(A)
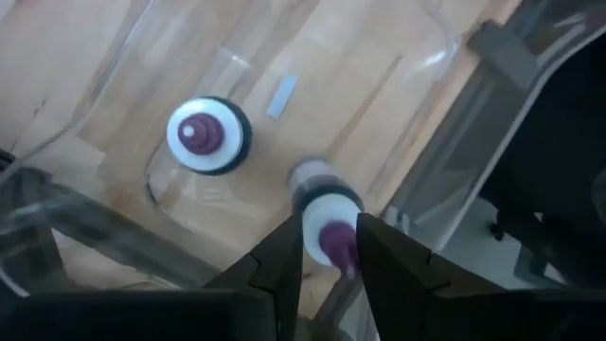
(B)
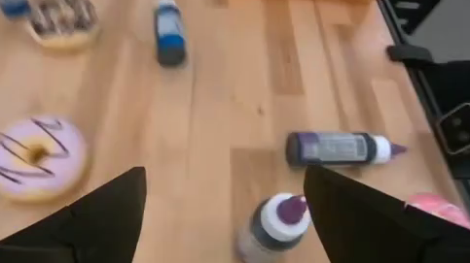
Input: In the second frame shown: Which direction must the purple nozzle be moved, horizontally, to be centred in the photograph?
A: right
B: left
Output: B
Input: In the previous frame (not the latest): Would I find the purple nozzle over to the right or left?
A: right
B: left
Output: B
